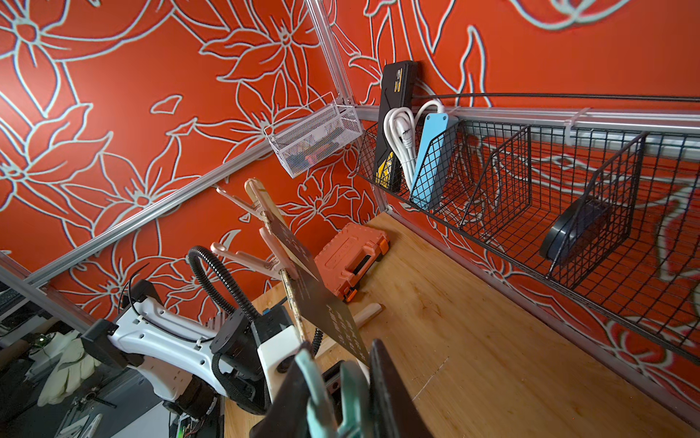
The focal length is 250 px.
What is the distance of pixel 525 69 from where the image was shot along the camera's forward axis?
0.332 metres

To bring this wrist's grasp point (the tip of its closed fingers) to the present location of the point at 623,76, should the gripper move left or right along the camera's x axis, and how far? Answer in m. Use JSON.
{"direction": "right", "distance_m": 0.294}

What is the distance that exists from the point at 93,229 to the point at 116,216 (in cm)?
6.6

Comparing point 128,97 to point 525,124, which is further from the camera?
point 128,97

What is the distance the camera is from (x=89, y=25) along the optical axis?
1.819 feet

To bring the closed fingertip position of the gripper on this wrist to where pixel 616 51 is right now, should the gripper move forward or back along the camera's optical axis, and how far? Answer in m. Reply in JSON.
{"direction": "forward", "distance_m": 0.156}

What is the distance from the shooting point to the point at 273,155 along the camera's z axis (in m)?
0.814

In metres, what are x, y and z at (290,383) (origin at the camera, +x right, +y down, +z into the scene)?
(-0.015, 0.046, 0.072)

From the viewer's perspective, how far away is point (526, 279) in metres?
0.536

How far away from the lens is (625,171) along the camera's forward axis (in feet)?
0.831

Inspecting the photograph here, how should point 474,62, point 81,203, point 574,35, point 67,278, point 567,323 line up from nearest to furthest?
point 574,35
point 474,62
point 567,323
point 81,203
point 67,278

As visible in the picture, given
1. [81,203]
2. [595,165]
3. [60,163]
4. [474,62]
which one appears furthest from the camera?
[81,203]

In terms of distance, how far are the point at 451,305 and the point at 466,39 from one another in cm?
51.6

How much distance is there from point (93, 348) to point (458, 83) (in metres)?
0.744

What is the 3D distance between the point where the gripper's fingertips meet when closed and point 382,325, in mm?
585

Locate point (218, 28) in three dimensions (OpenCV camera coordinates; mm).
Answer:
(-329, -457, 648)

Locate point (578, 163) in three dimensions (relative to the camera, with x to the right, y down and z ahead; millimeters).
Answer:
(325, -63, 335)

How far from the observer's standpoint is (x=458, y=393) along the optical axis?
1.524ft

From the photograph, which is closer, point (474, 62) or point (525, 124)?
point (525, 124)

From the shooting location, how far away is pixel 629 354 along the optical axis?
40.9cm

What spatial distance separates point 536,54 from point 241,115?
703mm

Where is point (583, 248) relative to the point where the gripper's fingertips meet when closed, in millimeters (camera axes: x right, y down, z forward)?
(279, -13, 187)

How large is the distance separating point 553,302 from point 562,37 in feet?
1.488

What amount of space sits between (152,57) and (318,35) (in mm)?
447

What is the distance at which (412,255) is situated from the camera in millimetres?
769

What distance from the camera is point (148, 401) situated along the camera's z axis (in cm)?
73.6
